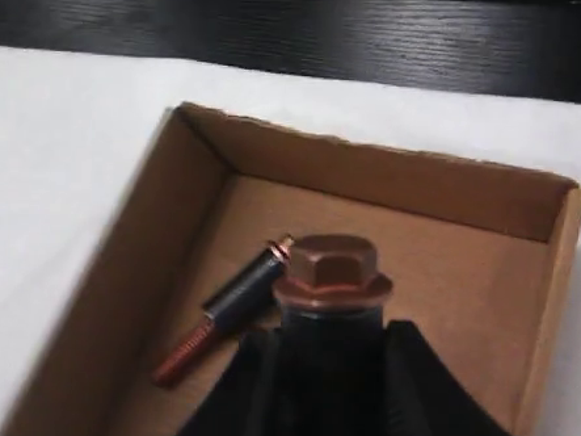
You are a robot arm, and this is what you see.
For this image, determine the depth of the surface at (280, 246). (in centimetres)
24.3 centimetres
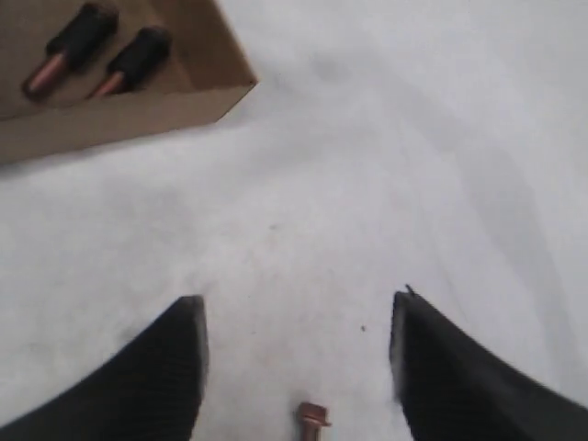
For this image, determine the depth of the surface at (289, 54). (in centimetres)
37.8 centimetres
